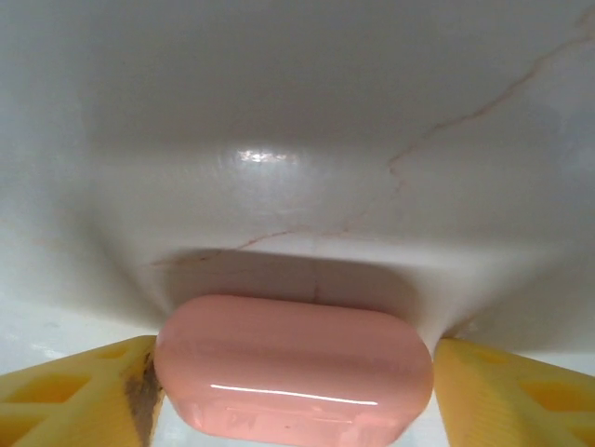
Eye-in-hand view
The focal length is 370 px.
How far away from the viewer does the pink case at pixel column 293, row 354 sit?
7.1 cm.

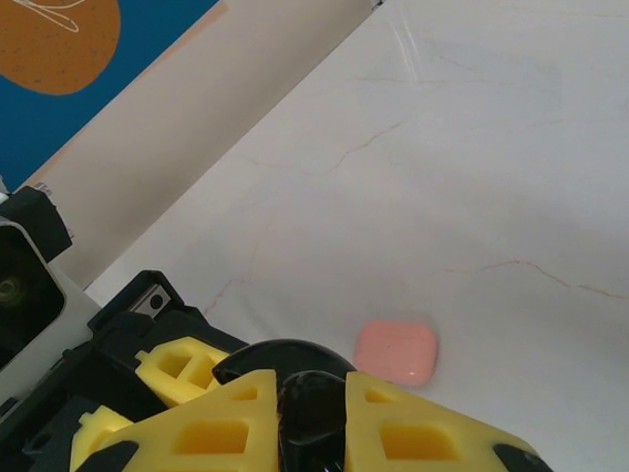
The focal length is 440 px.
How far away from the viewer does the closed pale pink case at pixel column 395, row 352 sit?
30.8 cm.

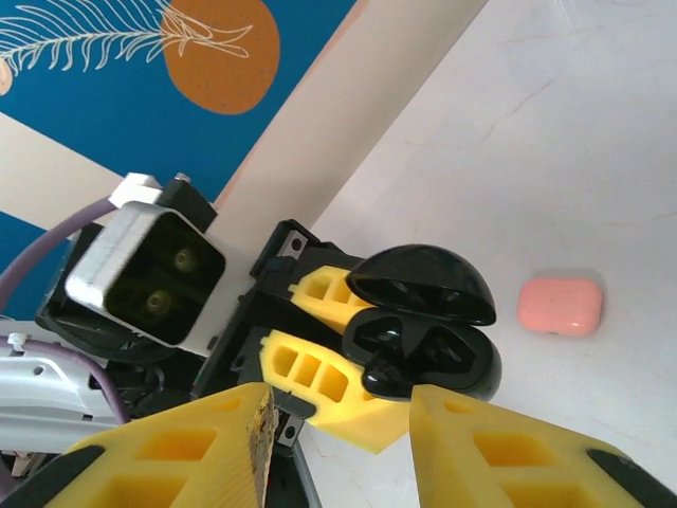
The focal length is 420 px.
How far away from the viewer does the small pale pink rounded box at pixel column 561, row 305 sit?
31.2 cm.

